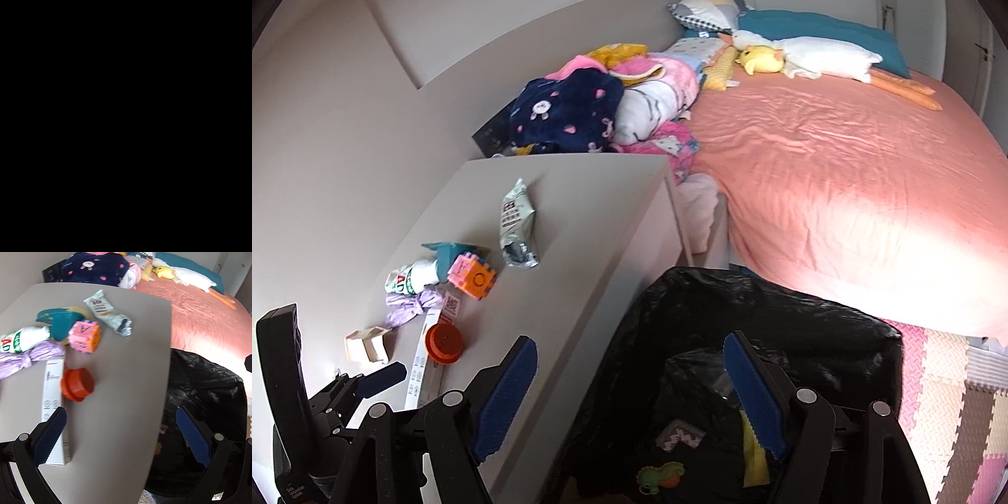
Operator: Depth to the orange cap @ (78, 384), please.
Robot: 148 millimeters
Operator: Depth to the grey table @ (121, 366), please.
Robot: 212 millimeters
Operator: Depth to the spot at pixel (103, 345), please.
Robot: 225 millimeters
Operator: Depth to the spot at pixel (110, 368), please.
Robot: 208 millimeters
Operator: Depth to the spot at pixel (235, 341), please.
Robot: 768 millimeters
